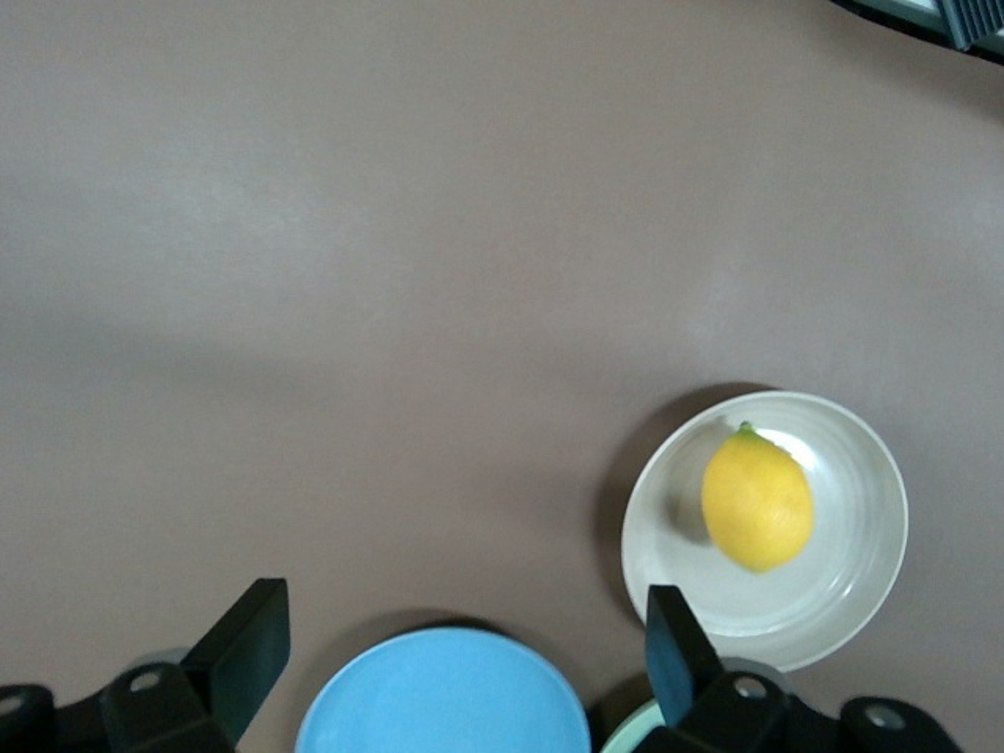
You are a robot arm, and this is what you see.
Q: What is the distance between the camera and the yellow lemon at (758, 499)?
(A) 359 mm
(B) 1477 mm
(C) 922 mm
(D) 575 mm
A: (A)
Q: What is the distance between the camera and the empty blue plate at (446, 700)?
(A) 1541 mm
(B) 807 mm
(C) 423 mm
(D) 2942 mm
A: (C)
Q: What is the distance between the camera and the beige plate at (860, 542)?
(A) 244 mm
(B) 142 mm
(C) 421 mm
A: (C)
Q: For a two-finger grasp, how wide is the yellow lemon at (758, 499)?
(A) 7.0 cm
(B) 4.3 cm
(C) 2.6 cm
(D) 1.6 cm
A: (A)
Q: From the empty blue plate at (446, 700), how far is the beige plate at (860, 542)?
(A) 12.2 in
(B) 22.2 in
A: (A)
